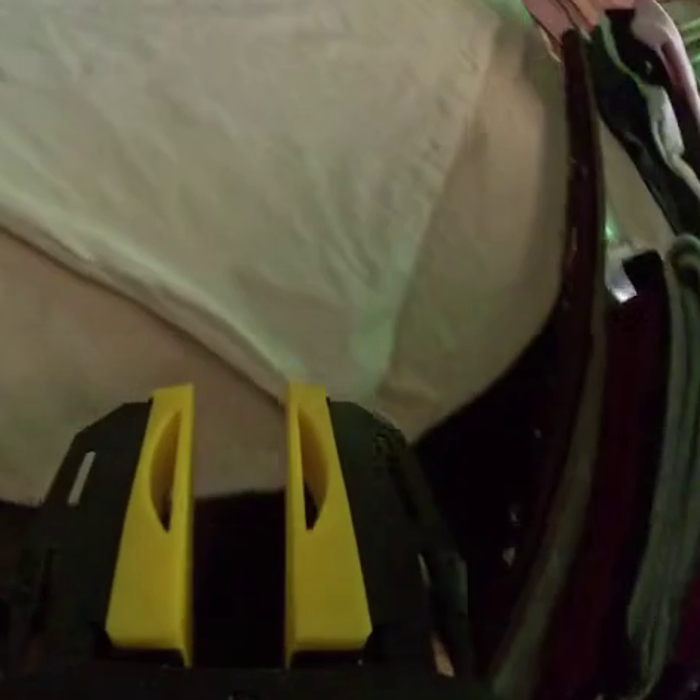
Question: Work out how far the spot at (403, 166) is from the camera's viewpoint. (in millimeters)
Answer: about 297 mm

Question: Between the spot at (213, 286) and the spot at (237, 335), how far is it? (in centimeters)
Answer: about 2.8 cm

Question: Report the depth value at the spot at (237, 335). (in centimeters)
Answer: about 20.3 cm

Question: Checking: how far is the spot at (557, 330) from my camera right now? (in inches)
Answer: about 14.6 in

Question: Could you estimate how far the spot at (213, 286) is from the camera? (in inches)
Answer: about 8.0 in

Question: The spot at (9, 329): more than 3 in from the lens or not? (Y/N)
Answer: Y

